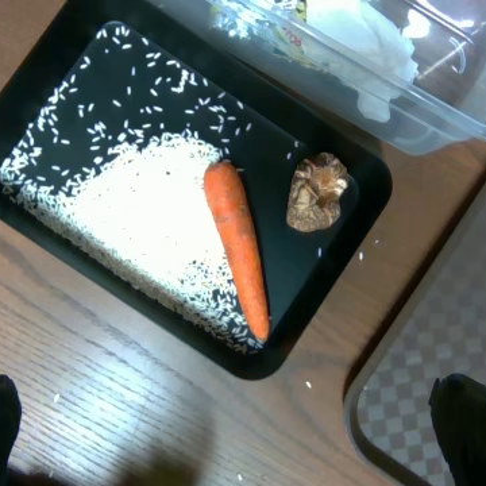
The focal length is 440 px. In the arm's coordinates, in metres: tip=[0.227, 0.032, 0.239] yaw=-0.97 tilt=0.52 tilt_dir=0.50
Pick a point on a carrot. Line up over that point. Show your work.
Carrot: pixel (223, 188)
Going straight down, the gripper lands at: (208, 306)
Offset right in the picture: about 0.009 m
Offset up in the picture: about 0.088 m
Picture right, in the arm's axes = (cos(yaw), sin(yaw)) = (cos(-0.97), sin(-0.97)) = (0.565, -0.825)
Picture up, in the arm's axes = (-sin(yaw), cos(yaw)) = (0.825, 0.565)
Move = offset right * picture right + offset up * picture up = 0.009 * (0.565, -0.825) + 0.088 * (0.825, 0.565) = (0.078, 0.042) m
New position = tip + move = (0.227, 0.032) + (0.078, 0.042) = (0.305, 0.074) m
Distance to move = sqrt(0.078^2 + 0.042^2) = 0.089 m
Lined up already (within 0.02 m)? 0.089 >= 0.02, so no
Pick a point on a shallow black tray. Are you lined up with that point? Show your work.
Shallow black tray: pixel (301, 276)
Going straight down, the gripper lands at: (208, 306)
Offset right in the picture: about 0.072 m
Offset up in the picture: about 0.024 m
Picture right, in the arm's axes = (cos(yaw), sin(yaw)) = (cos(-0.97), sin(-0.97)) = (0.565, -0.825)
Picture up, in the arm's axes = (-sin(yaw), cos(yaw)) = (0.825, 0.565)
Move = offset right * picture right + offset up * picture up = 0.072 * (0.565, -0.825) + 0.024 * (0.825, 0.565) = (0.060, -0.046) m
New position = tip + move = (0.227, 0.032) + (0.060, -0.046) = (0.287, -0.014) m
Distance to move = sqrt(0.060^2 + (-0.046)^2) = 0.076 m
Lined up (within 0.02 m)? 0.076 >= 0.02, so no
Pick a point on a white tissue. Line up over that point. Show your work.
White tissue: pixel (347, 22)
Going straight down, the gripper lands at: (208, 306)
Offset right in the picture: about 0.102 m
Offset up in the picture: about 0.218 m
Picture right, in the arm's axes = (cos(yaw), sin(yaw)) = (cos(-0.97), sin(-0.97)) = (0.565, -0.825)
Picture up, in the arm's axes = (-sin(yaw), cos(yaw)) = (0.825, 0.565)
Move = offset right * picture right + offset up * picture up = 0.102 * (0.565, -0.825) + 0.218 * (0.825, 0.565) = (0.237, 0.039) m
New position = tip + move = (0.227, 0.032) + (0.237, 0.039) = (0.464, 0.071) m
Distance to move = sqrt(0.237^2 + 0.039^2) = 0.240 m
Lined up already (within 0.02 m)? 0.240 >= 0.02, so no
